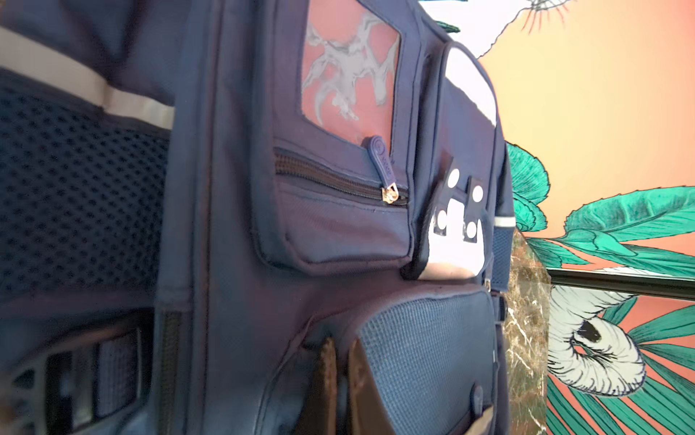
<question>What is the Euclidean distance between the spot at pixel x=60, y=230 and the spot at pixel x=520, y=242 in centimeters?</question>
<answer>59.8 cm</answer>
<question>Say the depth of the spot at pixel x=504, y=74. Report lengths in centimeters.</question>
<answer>28.8 cm</answer>
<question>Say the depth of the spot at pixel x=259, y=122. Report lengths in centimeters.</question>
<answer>9.8 cm</answer>
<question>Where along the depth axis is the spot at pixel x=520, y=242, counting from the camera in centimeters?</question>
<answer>47.7 cm</answer>
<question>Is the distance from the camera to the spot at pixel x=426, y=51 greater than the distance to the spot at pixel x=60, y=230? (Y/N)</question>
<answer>Y</answer>
